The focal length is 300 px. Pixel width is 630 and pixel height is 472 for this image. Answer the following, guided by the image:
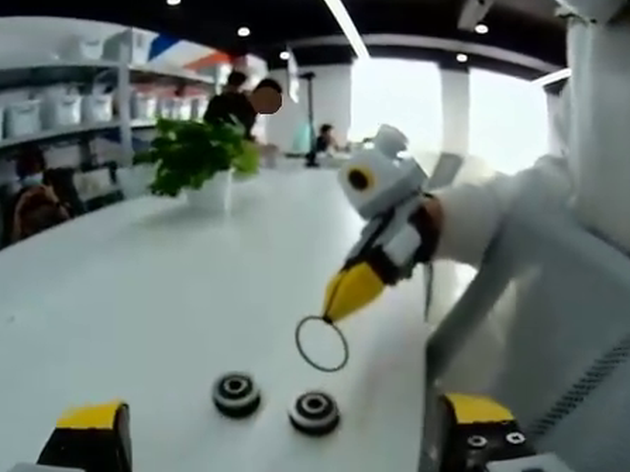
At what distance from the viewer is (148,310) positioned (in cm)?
36.1

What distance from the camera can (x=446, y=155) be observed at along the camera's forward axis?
1.14 metres

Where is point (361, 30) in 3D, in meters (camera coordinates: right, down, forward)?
(0.775, -3.032, 3.631)

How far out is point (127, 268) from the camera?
1.595ft

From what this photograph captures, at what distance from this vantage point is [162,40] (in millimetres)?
2618

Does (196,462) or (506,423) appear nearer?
(506,423)

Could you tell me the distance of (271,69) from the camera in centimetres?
474.1

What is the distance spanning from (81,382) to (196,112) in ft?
11.33

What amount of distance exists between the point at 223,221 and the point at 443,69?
16.504 ft

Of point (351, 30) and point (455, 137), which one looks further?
point (455, 137)

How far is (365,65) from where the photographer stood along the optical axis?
14.922ft

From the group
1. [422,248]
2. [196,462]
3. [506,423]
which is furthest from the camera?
[422,248]

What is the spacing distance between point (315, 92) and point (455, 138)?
2.55m

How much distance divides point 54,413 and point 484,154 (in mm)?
5420

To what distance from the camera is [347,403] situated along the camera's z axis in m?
0.24

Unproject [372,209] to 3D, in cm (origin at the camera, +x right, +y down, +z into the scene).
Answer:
(5.7, -2.7, 29.0)

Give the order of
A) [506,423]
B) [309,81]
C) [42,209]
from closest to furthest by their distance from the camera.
[506,423], [42,209], [309,81]

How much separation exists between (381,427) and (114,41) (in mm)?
2946

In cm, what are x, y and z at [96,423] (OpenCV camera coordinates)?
(-7.1, 6.1, 6.4)

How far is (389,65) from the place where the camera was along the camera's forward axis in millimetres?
4426

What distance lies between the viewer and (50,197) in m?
1.14

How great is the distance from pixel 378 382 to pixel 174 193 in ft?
2.48

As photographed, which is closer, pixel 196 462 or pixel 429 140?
pixel 196 462
